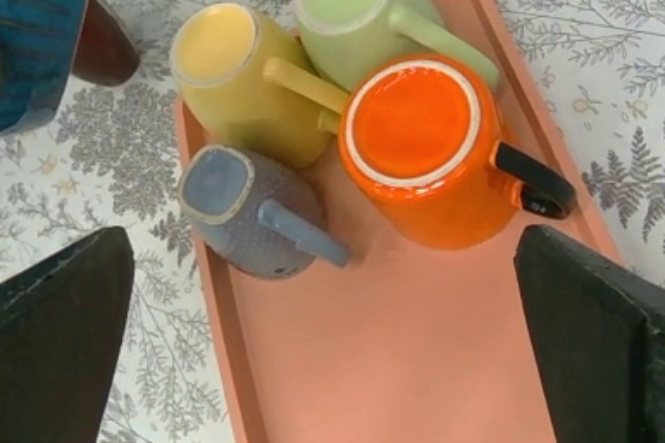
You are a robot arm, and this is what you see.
Q: If the image were rotated 90 degrees counterclockwise, would the orange mug near column 440, row 169 be above or below the yellow mug near column 252, row 90?
A: above
Q: Which half of the photo would a careless crop have to discard to lose the orange mug near column 440, row 169, right or left?
A: right
